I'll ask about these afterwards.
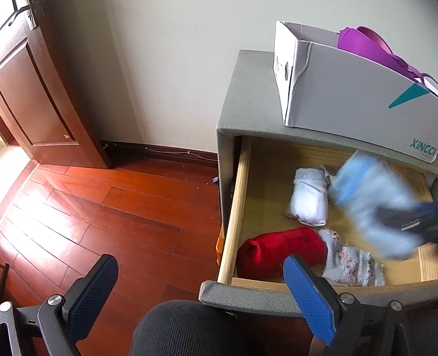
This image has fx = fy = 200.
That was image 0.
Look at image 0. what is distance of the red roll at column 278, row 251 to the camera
221 mm

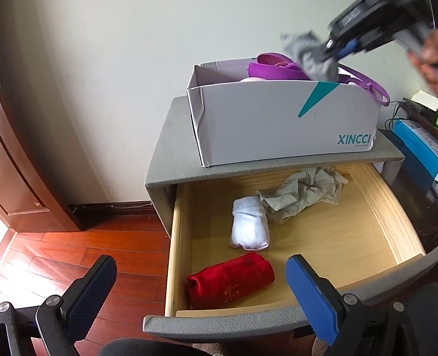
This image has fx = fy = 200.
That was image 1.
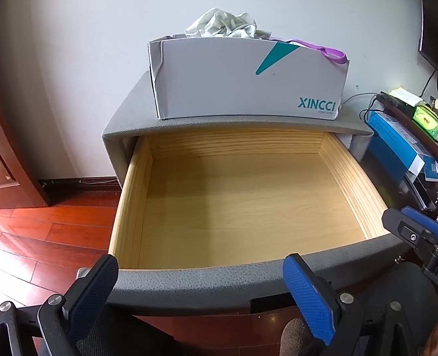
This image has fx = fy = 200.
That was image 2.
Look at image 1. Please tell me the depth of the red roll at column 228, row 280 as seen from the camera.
236 mm

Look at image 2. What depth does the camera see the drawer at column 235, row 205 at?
356 mm

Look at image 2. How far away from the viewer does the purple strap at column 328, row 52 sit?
224 mm

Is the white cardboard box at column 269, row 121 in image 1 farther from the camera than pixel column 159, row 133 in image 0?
no

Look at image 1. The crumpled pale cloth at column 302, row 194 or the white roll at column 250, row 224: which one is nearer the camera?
the white roll

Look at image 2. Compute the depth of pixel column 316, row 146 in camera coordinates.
449 mm

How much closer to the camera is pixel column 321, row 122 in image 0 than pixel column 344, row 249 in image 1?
77 mm

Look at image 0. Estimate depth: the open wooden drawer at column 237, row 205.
246 mm

